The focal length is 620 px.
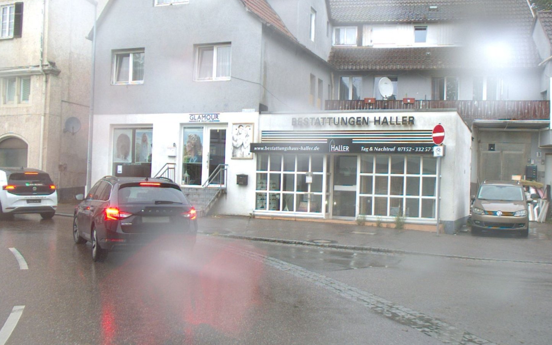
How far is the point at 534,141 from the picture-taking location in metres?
29.0

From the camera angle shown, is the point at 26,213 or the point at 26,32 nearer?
the point at 26,213

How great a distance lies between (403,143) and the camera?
21137 millimetres

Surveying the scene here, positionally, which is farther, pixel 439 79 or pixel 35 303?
pixel 439 79

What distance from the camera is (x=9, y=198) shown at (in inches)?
733

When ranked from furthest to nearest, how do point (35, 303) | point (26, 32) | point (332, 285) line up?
point (26, 32), point (332, 285), point (35, 303)

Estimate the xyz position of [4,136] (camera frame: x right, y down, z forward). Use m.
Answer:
(-12.12, -1.53, 28.40)

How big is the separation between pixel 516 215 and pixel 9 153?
72.2ft

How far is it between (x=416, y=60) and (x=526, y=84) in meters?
5.34

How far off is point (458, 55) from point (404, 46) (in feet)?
9.19

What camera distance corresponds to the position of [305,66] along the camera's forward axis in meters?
27.7

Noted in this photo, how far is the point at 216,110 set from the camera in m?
23.4

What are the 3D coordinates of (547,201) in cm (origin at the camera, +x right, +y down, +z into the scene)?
(1225, 125, 2742)

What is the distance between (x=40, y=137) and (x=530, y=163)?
22466 mm

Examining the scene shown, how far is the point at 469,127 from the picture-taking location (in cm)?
2472

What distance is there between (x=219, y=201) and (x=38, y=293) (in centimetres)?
1502

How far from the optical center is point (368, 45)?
3201 cm

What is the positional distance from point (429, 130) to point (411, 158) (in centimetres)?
110

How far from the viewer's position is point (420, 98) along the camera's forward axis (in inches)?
1203

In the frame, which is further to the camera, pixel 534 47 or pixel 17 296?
pixel 534 47

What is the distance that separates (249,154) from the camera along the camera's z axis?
75.2 feet

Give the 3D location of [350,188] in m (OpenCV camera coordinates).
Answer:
(2.60, 0.51, 21.47)

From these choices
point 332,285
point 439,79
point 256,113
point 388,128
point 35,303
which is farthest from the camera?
point 439,79
